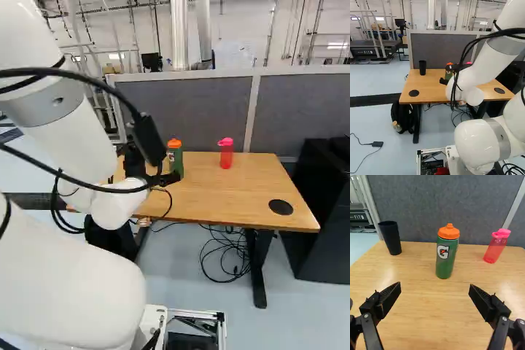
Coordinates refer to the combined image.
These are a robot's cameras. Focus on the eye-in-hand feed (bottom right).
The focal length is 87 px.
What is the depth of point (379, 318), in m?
0.12
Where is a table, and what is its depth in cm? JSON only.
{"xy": [427, 317], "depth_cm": 26.0}
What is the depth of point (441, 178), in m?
0.43
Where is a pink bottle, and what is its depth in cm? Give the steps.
Location: (496, 246)
Endpoints: (490, 263), (503, 228)
Span in pixels = √((503 − 490)² + (263 − 228)²) = 37 px
Real span ≈ 17.3 cm
Distance from the camera = focal length × real span ÷ span in pixels = 87 × 17.3 ÷ 37 = 40.7 cm
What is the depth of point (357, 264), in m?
0.43
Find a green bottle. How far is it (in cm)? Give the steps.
Location: (446, 258)
Endpoints: (436, 250), (456, 251)
Span in pixels = √((456 − 436)² + (251 − 250)²) = 20 px
Real span ≈ 6.7 cm
Distance from the camera = focal length × real span ÷ span in pixels = 87 × 6.7 ÷ 20 = 29.1 cm
